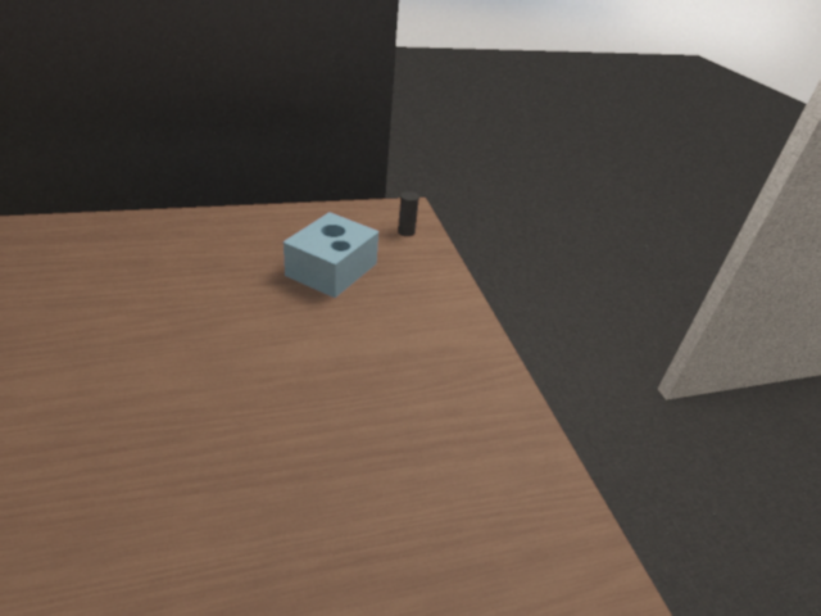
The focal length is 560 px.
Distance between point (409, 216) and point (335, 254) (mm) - 179 millimetres
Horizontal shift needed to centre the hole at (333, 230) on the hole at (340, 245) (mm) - 39 millimetres
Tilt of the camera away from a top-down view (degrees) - 52°
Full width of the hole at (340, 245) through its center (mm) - 27 millimetres
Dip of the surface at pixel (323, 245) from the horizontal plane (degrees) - 1°
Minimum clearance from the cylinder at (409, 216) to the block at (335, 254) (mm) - 90 millimetres
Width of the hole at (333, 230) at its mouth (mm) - 34 millimetres
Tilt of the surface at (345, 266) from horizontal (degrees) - 89°
